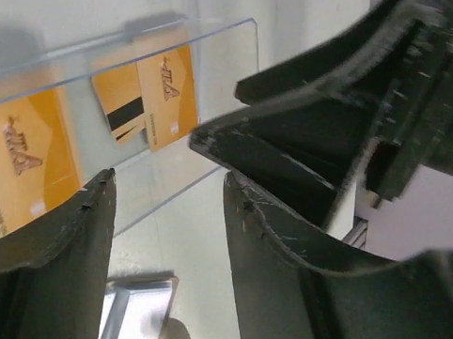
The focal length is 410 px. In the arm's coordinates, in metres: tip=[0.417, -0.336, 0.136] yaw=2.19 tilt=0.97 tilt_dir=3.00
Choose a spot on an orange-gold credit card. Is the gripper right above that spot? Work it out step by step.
Orange-gold credit card: at (164, 69)
Going straight down, the gripper lands at: (33, 130)
Error right in the image ≈ 0.110 m
Error up in the image ≈ 0.026 m
Image right, in the arm's axes = (cos(yaw), sin(yaw)) = (cos(2.19), sin(2.19)) = (-0.580, 0.814)
Image up, in the arm's axes = (-sin(yaw), cos(yaw)) = (-0.814, -0.580)
Move = error right × image right + error up × image up = 0.110 × (-0.580, 0.814) + 0.026 × (-0.814, -0.580) = (-0.085, 0.074) m
New position = tip + move = (0.417, -0.336) + (-0.085, 0.074) = (0.332, -0.262) m
Length of the move = √((-0.085)² + 0.074²) = 0.113 m
Lined up (within 0.02 m)? 0.113 ≥ 0.02, so no
